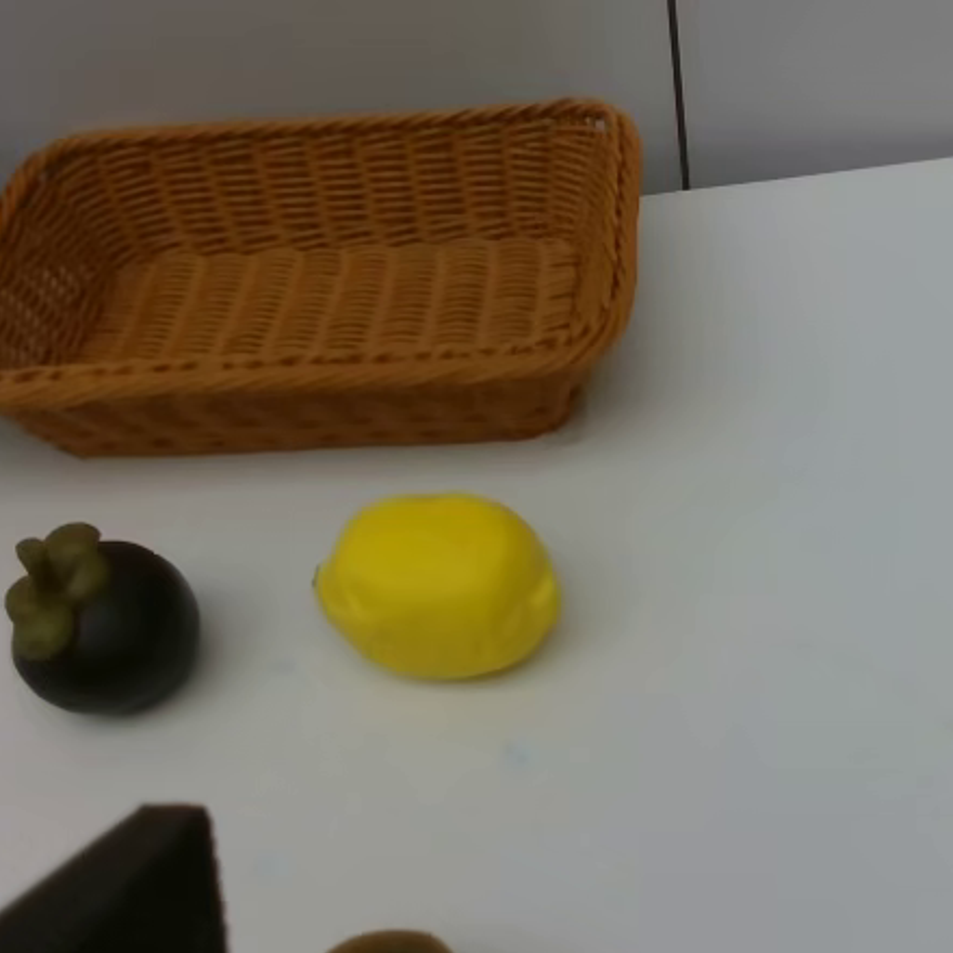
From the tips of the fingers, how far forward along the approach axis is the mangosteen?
29.9 cm

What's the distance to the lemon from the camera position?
43.6 cm

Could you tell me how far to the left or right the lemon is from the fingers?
6.9 cm to the left

